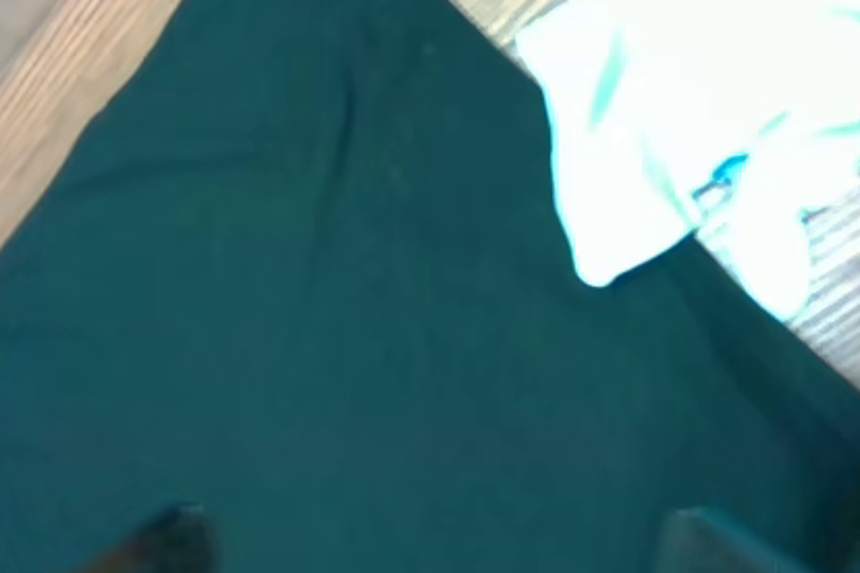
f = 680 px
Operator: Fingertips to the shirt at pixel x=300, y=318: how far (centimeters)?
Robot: 29.7 cm.
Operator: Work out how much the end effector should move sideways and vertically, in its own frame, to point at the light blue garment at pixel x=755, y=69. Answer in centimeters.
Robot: Move the gripper 12.8 cm right and 4.1 cm up.
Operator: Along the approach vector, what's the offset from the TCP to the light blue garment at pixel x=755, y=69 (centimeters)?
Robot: 21.5 cm along the approach axis.
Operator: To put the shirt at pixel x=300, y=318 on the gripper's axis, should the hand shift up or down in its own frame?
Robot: To aim directly at the shirt at pixel x=300, y=318, the end effector must shift, in its own frame, down.
